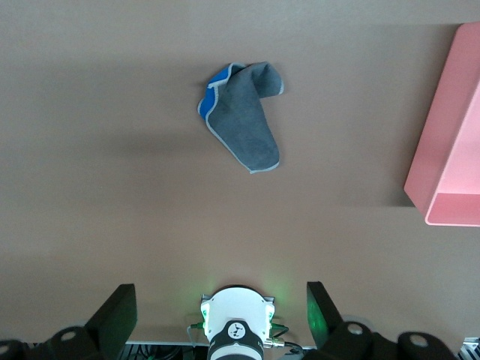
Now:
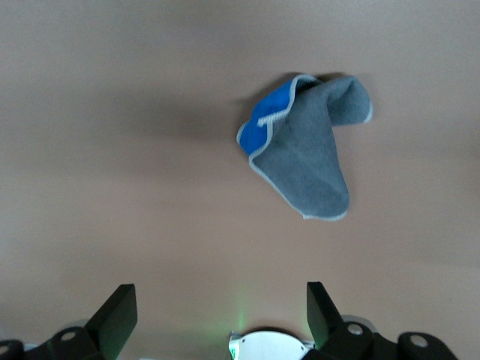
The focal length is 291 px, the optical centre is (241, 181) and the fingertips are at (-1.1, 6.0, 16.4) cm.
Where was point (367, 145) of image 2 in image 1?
[285, 111]
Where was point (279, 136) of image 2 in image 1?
[224, 99]
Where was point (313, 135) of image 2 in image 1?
[246, 99]
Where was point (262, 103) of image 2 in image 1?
[212, 80]
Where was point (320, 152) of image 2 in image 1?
[252, 112]
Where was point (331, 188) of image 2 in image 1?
[265, 144]
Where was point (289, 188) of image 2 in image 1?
[236, 146]
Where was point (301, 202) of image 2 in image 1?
[246, 157]
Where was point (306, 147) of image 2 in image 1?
[242, 108]
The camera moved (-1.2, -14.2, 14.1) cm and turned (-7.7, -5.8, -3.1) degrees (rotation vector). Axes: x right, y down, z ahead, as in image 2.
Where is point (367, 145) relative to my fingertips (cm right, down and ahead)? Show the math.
Match in image 1: (285, 111)
Lens distortion: small
Without the rotation = (285, 111) rotated by (7.7, 5.8, 3.1) degrees = (323, 69)
Parallax in y = 69 - 145 = -76 px
Pixels from centre = 69 - 181 = -112 px
Depth = (focal length × move down - pixels from centre × move ahead) / parallax = (291 × (-14.2) - (-112) × 14.1) / (-76) = (-4132.2 - (-1579.2)) / (-76) = -2553 / (-76) = 33.6 cm
Right of the camera = (x - centre x) × depth / focal length = (367 - 241) × 33.6 / 291 = 14.5 cm
Down from the camera = (y - centre y) × depth / focal length = (145 - 181) × 33.6 / 291 = -4.2 cm
From the fingertips = (right, down, depth) - fingertips = (14.5, -4.2, 33.6) - (-1.1, 6.0, 16.4) = (15.6, -10.2, 17.2) cm
If I closed now, would that point be between the fingertips? no
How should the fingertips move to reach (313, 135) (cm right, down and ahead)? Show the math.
Match in image 1: (246, 99)
Lens distortion: small
Without the rotation = (246, 99) rotated by (7.7, 5.8, 3.1) degrees = (282, 55)
Parallax in y = 55 - 135 = -80 px
Pixels from centre = 55 - 181 = -126 px
Depth = (focal length × move down - pixels from centre × move ahead) / parallax = (291 × (-14.2) - (-126) × 14.1) / (-80) = (-4132.2 - (-1776.6)) / (-80) = -2355.6 / (-80) = 29.4 cm
Right of the camera = (x - centre x) × depth / focal length = (313 - 241) × 29.4 / 291 = 7.3 cm
Down from the camera = (y - centre y) × depth / focal length = (135 - 181) × 29.4 / 291 = -4.6 cm
From the fingertips = (right, down, depth) - fingertips = (7.3, -4.6, 29.4) - (-1.1, 6.0, 16.4) = (8.4, -10.6, 13.0) cm
If I closed now, would that point be between the fingertips? no
